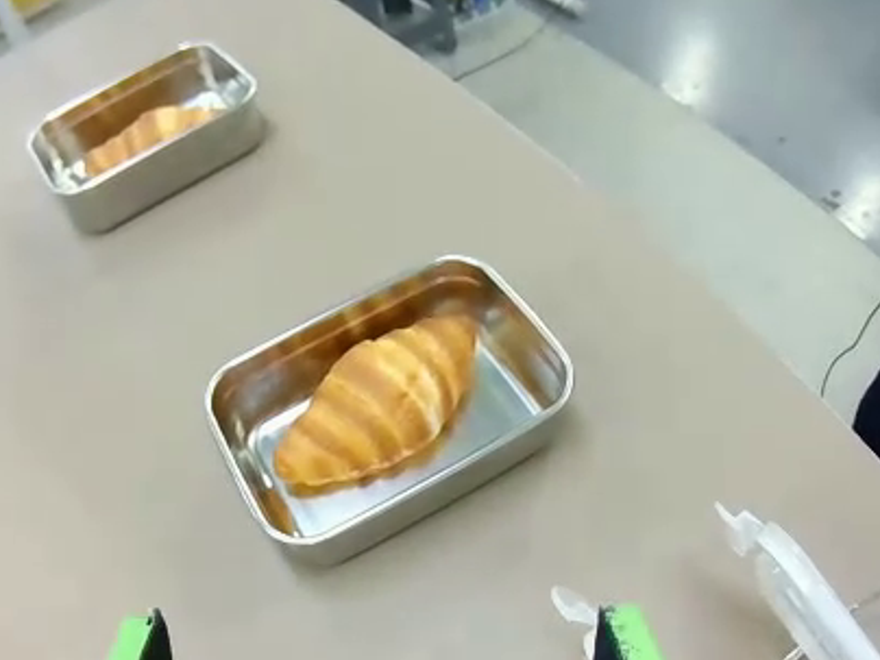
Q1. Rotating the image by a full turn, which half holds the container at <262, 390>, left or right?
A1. left

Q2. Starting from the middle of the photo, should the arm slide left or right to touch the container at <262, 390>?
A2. left

